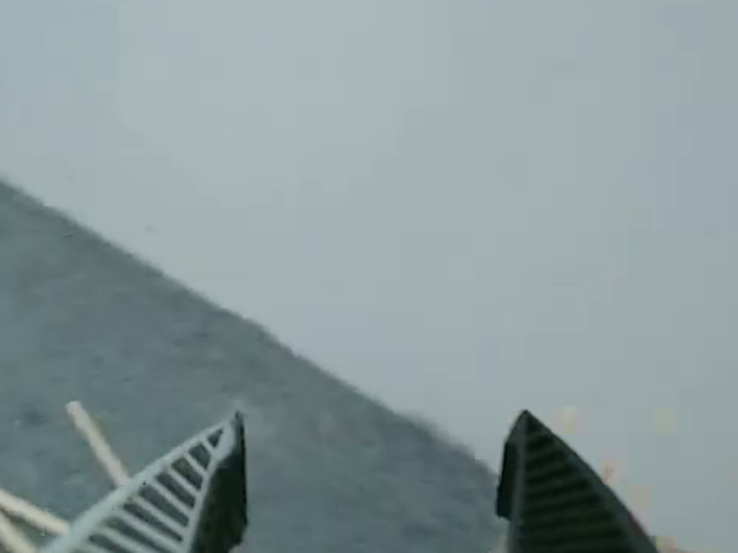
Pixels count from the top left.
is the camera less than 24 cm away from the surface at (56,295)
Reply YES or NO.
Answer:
NO.
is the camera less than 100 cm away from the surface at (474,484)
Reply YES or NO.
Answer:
YES.
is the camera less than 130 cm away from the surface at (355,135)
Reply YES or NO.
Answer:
YES.
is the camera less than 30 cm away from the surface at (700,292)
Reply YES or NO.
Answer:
NO.
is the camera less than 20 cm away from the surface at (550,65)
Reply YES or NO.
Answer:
NO.
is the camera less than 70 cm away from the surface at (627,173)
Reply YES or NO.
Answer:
YES.
